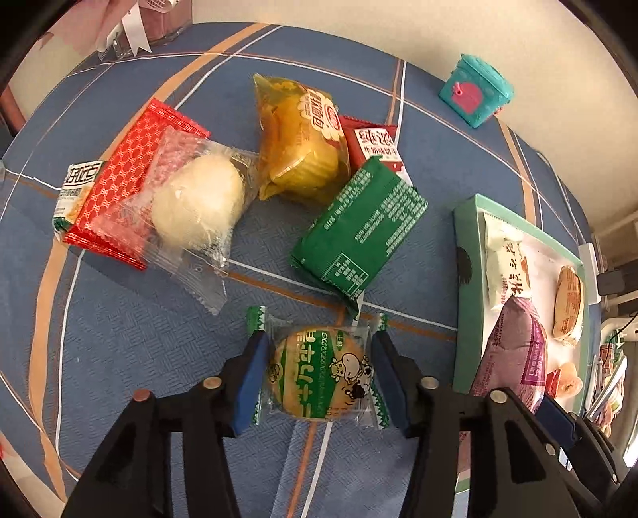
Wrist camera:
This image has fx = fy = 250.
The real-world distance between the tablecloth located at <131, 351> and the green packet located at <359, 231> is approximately 154 mm.
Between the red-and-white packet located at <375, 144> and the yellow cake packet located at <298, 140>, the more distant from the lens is the red-and-white packet.
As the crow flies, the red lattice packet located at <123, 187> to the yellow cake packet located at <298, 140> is 113 mm.
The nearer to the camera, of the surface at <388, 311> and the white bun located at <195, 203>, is the white bun located at <195, 203>.
